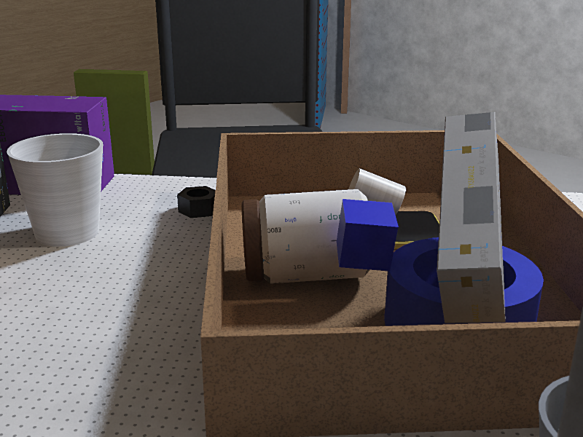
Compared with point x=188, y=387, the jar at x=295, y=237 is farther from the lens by 9 cm.
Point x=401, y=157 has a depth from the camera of 79 cm.
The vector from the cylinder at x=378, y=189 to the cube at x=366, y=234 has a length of 19 cm.
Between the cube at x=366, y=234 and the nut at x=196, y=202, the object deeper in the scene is the nut.
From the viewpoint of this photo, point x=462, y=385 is 43 cm away.
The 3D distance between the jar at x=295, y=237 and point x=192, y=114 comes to 331 cm.
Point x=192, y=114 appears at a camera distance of 379 cm.
